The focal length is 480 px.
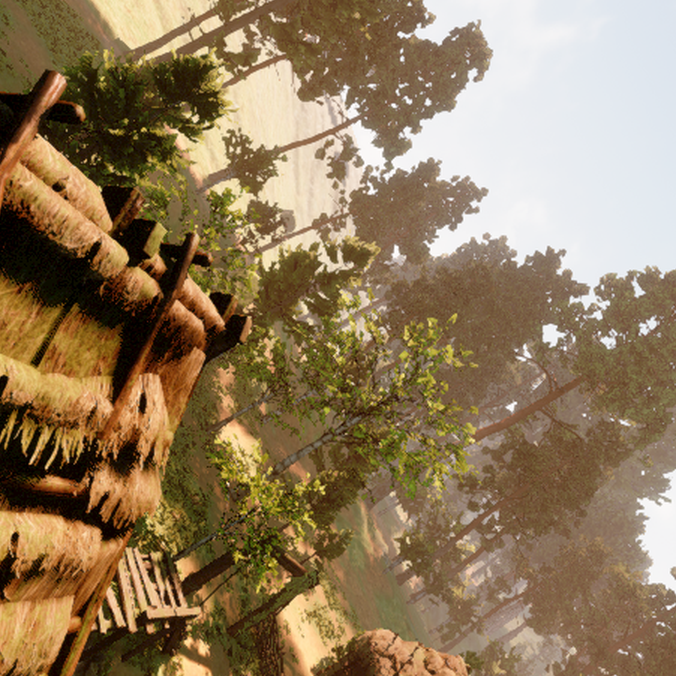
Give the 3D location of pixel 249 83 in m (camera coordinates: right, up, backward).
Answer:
(-12.59, 37.23, -68.54)

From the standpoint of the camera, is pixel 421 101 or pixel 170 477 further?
pixel 421 101

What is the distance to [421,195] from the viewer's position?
54115 millimetres

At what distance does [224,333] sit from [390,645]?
63.1 feet

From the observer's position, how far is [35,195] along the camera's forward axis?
3447 mm

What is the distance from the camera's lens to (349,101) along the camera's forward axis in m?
41.5

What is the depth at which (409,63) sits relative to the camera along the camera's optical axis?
41.8 meters

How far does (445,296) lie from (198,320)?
50.4 metres

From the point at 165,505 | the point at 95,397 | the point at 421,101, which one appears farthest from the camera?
the point at 421,101

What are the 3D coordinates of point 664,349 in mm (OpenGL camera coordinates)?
(34396, -1177, -47657)

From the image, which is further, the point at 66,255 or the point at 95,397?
the point at 95,397

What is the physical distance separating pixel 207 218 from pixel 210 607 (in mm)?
28356

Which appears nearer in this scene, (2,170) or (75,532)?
(2,170)

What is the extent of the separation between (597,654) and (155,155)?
65.1m

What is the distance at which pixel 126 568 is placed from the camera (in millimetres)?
11809

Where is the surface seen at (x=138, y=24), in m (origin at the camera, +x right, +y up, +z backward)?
(-17.14, 27.35, -41.47)

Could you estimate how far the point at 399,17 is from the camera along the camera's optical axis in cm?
3840

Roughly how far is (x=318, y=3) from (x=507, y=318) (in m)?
40.7

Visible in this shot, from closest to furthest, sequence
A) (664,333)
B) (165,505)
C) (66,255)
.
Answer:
(66,255) → (165,505) → (664,333)

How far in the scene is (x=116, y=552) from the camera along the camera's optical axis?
17.6ft

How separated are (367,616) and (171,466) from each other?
24611mm

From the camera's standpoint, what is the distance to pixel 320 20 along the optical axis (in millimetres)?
35306

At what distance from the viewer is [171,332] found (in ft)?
17.0
